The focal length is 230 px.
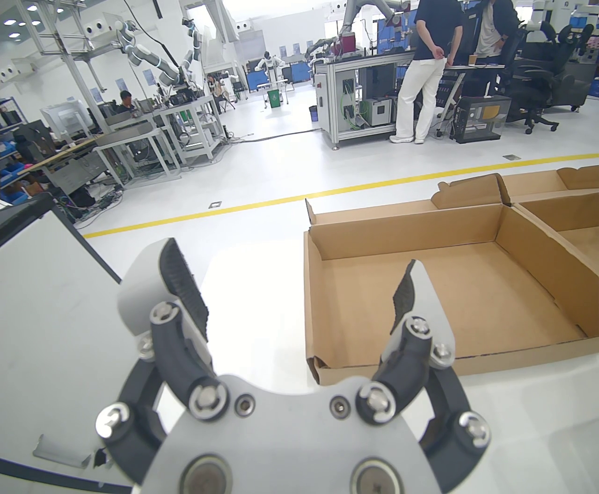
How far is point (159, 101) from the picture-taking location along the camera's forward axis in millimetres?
3158

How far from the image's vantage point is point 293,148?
3.16m

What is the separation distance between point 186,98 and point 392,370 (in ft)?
13.22

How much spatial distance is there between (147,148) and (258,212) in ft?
8.85

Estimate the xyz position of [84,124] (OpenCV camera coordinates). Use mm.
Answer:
(-2997, -1818, 3001)

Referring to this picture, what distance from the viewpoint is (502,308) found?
0.886 feet

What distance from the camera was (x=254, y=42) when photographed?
5.22 m

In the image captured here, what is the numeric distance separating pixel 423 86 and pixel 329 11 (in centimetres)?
396.6

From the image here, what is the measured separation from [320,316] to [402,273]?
0.539 feet

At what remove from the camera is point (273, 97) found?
5307 mm

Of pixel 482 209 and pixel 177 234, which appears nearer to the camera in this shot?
pixel 482 209

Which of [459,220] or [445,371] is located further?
[459,220]

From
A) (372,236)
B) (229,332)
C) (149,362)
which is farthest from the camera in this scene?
(372,236)

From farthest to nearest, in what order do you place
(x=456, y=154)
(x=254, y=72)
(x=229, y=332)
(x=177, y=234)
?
(x=254, y=72)
(x=456, y=154)
(x=177, y=234)
(x=229, y=332)

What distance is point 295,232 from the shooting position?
1.76m

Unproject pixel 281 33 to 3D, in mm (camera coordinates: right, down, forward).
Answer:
(-245, -5092, 4968)

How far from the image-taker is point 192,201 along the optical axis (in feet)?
8.19

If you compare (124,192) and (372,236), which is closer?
(372,236)

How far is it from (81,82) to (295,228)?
3.88m

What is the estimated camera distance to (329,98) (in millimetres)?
2520

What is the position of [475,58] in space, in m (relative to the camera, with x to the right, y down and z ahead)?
(1.898, -1.983, 2.082)

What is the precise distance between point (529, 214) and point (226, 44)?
7350mm

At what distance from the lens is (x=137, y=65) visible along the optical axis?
2360mm
